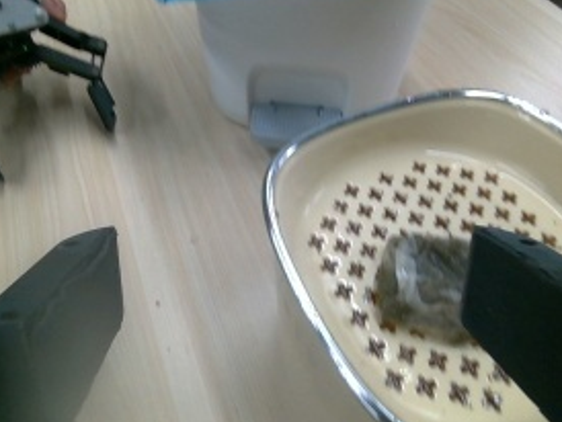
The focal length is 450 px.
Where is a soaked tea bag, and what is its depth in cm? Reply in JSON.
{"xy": [425, 261], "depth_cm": 17.6}
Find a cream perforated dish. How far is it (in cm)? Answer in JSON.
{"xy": [452, 160], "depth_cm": 21.6}
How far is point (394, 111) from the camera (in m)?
0.202
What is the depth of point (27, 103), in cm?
40.4
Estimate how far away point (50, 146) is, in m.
0.373
